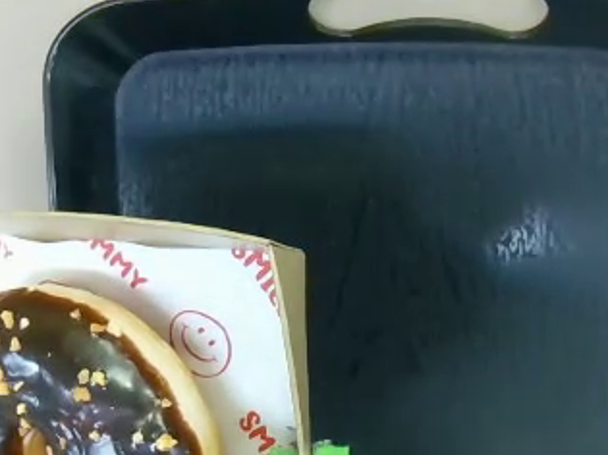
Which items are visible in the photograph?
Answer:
A glazed donut, a paper-lined cardboard box, a dark tray and a bit of bright green
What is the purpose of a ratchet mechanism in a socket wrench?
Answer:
It allows the handle to swing back freely while turning the fastener in only one direction, so the tool need not be repositioned after each stroke.
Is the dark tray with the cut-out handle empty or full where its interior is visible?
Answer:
Apparently empty
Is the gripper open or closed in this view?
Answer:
It cannot be determined, as only a small bright green part that may belong to the gripper is visible at the bottom edge.
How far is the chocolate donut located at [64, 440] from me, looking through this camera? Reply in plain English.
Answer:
The camera is 13.9 centimetres from the chocolate donut located at [64, 440].
